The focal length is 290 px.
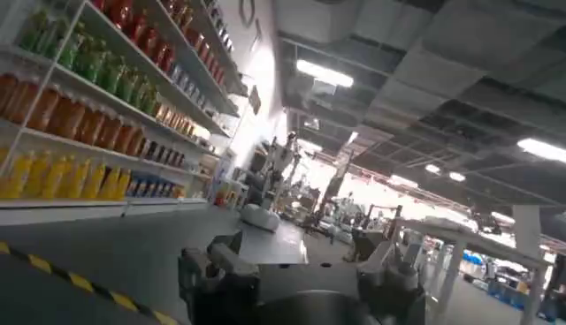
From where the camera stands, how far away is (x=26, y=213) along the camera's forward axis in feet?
4.38

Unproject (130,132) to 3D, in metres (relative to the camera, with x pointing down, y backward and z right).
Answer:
(-0.233, -1.872, -1.003)

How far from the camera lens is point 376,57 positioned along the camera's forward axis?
4984 mm

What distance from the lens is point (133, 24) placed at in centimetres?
168.1

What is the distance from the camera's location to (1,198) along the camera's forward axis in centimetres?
119.9

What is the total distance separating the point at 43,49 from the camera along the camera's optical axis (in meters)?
1.24

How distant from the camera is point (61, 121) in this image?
4.630ft

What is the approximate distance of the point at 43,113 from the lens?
129.3 cm

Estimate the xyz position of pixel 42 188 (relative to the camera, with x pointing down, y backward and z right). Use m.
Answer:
(0.097, -1.391, -1.175)

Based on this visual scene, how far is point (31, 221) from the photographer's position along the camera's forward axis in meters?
1.37

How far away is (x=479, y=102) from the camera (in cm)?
421.0
